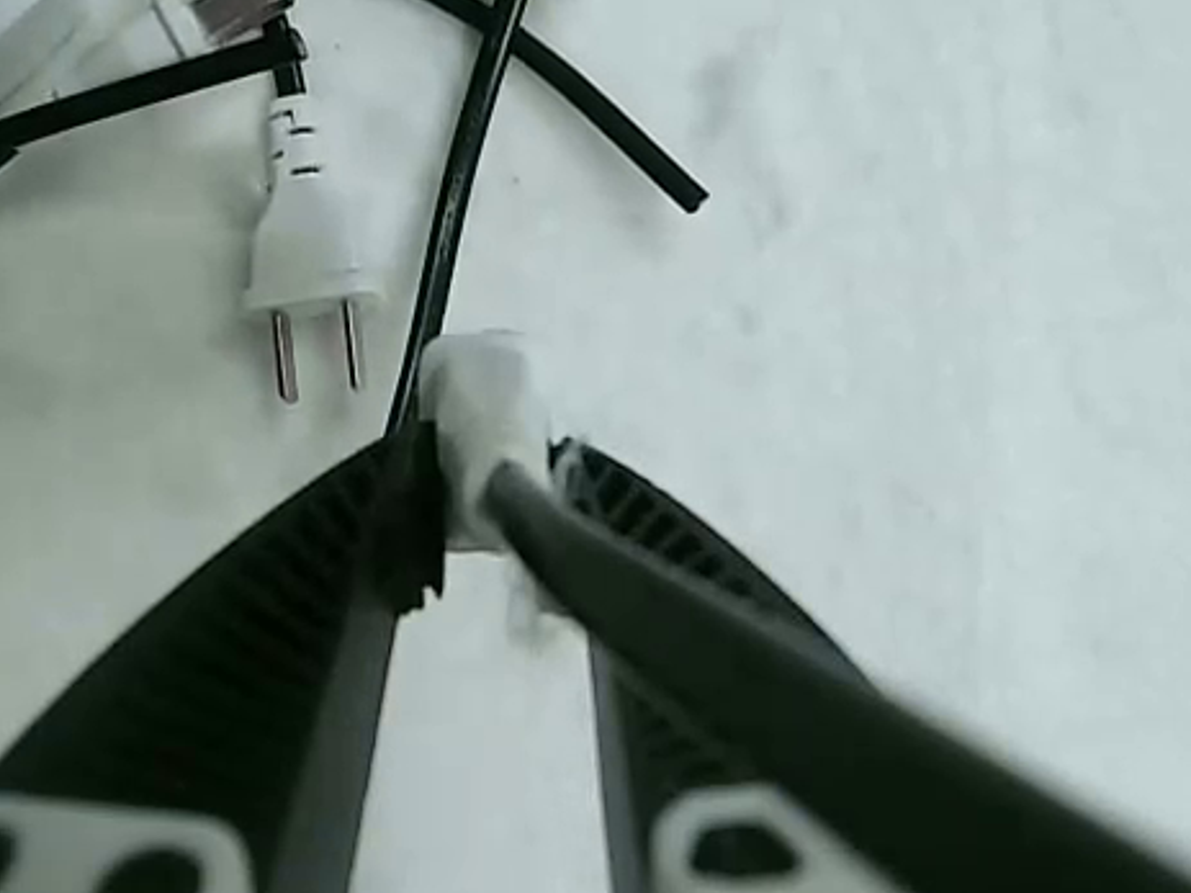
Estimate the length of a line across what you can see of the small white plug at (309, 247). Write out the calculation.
True size ≈ 1.8 cm
Opposite edges: (253, 268), (352, 232)
Size in pixels = √((352 − 253)² + (268 − 232)²) = 105 px
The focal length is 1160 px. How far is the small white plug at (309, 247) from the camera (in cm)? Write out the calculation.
Distance from the camera = focal length × true size / size in pixels = 1160 × 1.8 / 105 = 19.9 cm
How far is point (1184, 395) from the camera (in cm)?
20.3
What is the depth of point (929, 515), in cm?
20.3
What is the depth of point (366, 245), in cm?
20.6
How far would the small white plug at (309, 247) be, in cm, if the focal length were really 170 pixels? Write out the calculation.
Distance from the camera = focal length × true size / size in pixels = 170 × 1.8 / 105 = 2.9 cm
